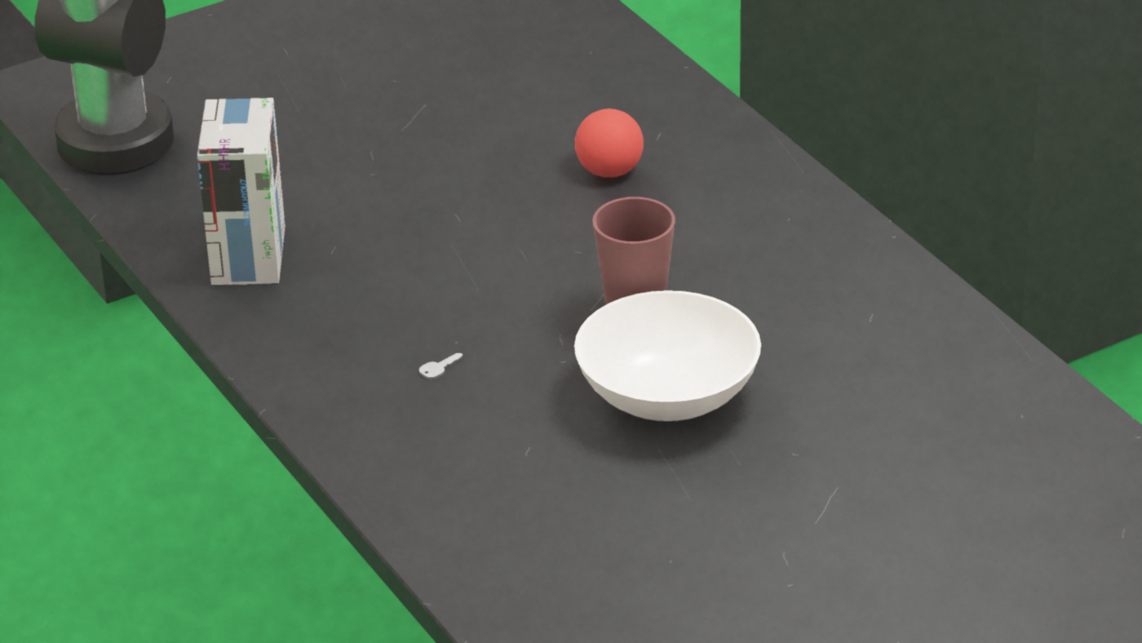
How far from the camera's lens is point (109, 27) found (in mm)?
3307

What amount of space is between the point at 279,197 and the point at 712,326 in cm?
47.4

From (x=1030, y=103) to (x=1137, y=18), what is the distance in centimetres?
17.0

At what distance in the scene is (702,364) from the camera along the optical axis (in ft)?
10.171

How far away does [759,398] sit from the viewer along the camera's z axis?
10.058 ft

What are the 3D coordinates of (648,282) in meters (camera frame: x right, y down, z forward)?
(0.074, -0.037, 3.121)

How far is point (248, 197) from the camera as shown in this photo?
10.417 feet

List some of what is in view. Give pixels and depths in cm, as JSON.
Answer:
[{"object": "cup", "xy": [633, 246], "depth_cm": 308.6}, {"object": "bowl", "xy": [667, 353], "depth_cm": 311.3}]

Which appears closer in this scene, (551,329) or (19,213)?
(551,329)

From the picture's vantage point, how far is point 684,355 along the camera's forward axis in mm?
3110

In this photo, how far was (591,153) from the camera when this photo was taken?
3.336 metres

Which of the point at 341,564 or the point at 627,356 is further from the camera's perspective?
the point at 341,564

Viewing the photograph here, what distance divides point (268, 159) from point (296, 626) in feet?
3.004

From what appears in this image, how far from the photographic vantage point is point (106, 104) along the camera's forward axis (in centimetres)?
337.8

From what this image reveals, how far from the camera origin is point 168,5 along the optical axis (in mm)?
5112

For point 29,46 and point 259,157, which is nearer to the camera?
point 259,157

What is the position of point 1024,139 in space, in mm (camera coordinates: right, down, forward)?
(566, -227, 4057)

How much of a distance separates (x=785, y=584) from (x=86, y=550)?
143.0 cm
